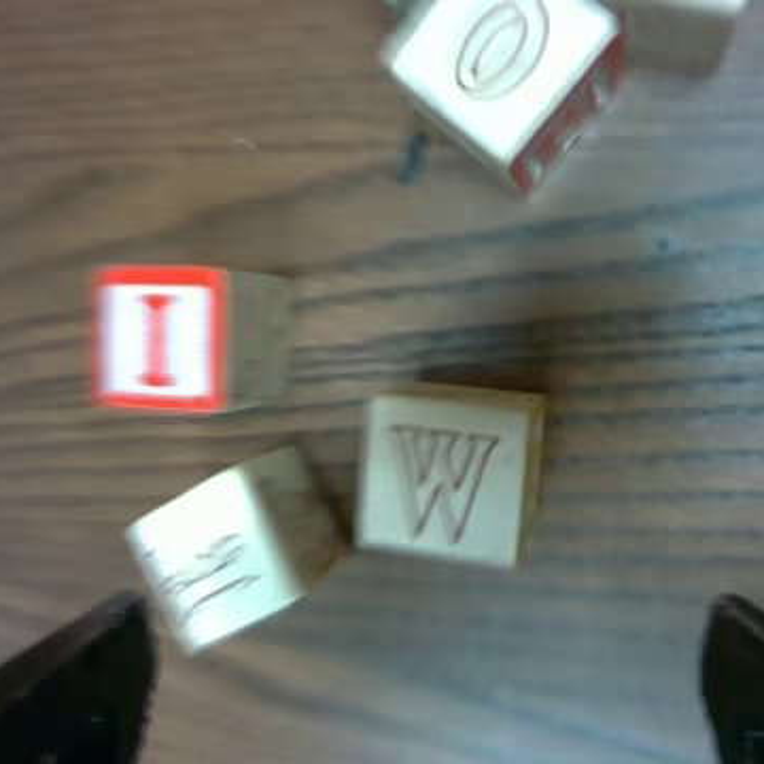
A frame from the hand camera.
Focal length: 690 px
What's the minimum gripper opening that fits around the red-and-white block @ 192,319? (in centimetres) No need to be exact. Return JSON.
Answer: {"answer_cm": 4}
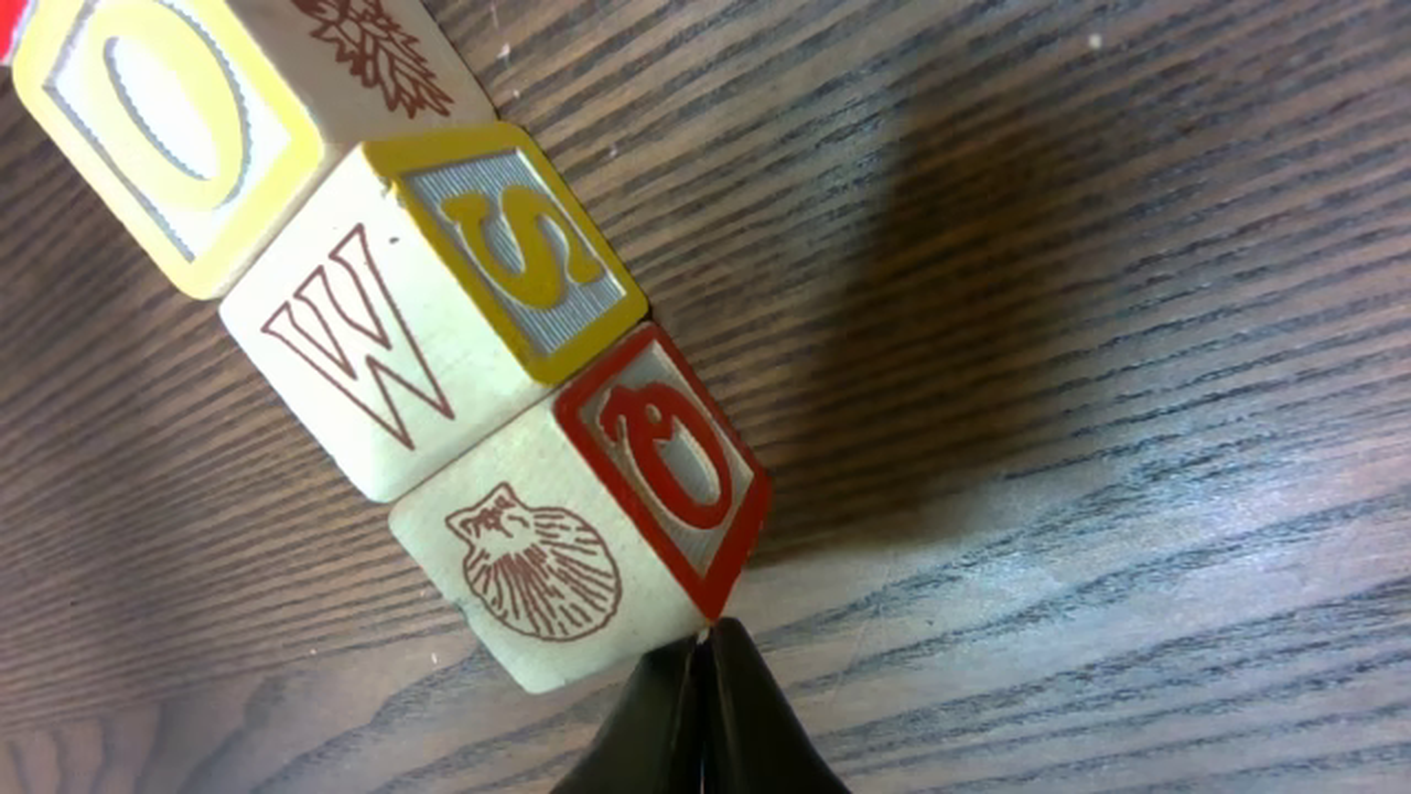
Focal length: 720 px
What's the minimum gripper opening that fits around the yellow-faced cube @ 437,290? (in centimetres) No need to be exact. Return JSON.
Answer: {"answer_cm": 3}
